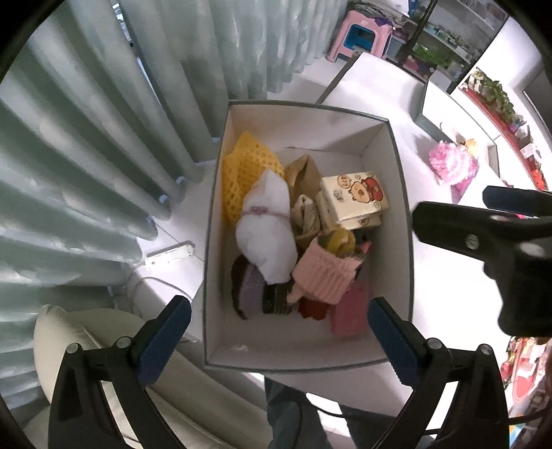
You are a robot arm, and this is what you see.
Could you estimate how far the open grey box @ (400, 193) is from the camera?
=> 7.9 inches.
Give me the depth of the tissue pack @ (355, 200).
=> 8.6 inches.
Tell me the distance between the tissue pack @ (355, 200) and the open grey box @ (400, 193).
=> 2.1 inches.
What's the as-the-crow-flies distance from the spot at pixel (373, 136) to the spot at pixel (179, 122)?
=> 24.1 inches.
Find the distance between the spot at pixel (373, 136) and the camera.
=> 9.8 inches.
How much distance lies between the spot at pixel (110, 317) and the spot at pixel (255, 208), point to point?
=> 25.5 inches.
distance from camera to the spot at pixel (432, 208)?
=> 2.7 inches.
